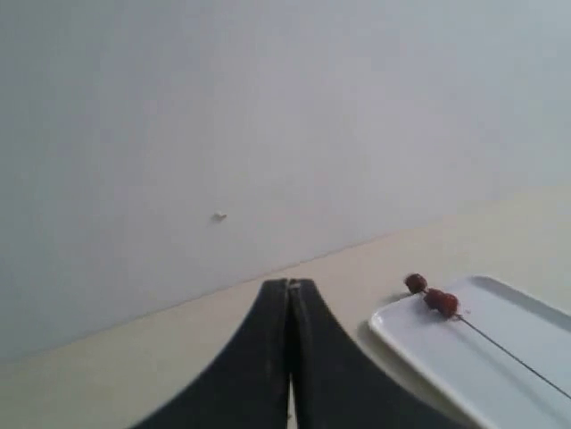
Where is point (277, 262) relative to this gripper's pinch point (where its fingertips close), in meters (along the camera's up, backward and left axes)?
(-0.084, -0.630, 0.013)

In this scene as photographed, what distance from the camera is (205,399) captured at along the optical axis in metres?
0.065

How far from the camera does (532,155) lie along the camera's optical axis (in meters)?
0.899

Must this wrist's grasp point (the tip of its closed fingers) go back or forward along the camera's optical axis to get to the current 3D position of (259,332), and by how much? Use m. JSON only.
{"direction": "back", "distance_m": 0.032}

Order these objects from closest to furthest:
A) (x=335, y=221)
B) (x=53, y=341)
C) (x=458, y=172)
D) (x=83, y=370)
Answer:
(x=83, y=370), (x=53, y=341), (x=335, y=221), (x=458, y=172)

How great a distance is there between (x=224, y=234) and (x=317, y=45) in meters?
0.327

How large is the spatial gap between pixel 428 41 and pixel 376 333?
488 millimetres

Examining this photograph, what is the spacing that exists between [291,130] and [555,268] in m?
0.424

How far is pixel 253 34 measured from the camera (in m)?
0.631

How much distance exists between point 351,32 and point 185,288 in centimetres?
47.8

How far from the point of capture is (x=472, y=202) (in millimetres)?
876

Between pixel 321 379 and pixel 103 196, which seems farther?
pixel 103 196

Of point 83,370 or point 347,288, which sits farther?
point 347,288

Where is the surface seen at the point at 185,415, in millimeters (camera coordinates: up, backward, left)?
(-30, -60, 13)

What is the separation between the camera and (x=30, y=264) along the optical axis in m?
0.604

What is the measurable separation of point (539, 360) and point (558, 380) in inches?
1.15

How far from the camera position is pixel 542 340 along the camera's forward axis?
480mm

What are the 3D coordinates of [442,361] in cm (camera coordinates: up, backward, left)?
(-17.8, -47.3, -16.9)

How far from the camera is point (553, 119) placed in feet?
2.928

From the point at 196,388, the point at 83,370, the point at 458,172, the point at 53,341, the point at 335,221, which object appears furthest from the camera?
the point at 458,172

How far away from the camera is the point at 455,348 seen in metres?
0.491

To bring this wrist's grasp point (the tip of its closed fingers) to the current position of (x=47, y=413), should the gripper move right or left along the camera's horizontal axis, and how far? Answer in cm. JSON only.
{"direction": "left", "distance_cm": 27.4}

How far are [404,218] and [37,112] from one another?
617 mm

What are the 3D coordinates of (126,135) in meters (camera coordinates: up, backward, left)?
(0.081, -0.605, 0.217)

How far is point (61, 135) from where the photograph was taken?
57.6cm

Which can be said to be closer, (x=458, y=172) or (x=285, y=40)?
(x=285, y=40)

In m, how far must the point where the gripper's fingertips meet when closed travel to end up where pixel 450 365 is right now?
0.414
